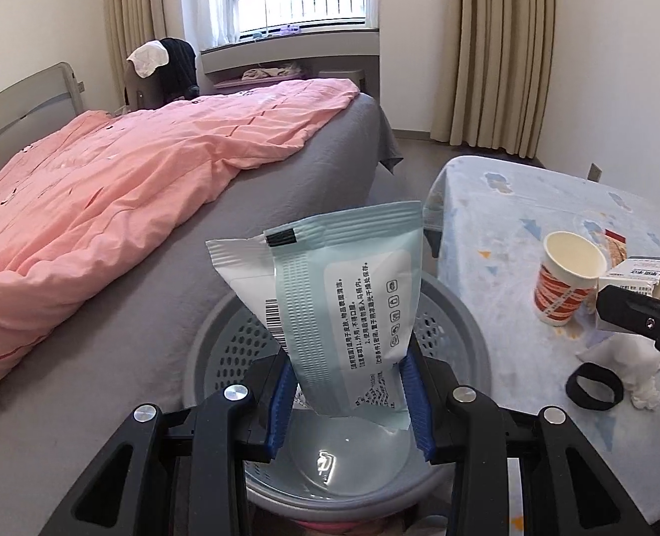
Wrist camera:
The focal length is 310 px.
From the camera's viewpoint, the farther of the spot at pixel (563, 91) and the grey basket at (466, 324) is the spot at pixel (563, 91).
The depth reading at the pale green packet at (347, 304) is 0.096 m.
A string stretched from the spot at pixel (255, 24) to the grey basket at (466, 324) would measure 3.028 m.
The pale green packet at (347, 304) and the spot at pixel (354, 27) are 2.327 m apart.
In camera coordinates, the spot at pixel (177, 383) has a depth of 0.247 m.
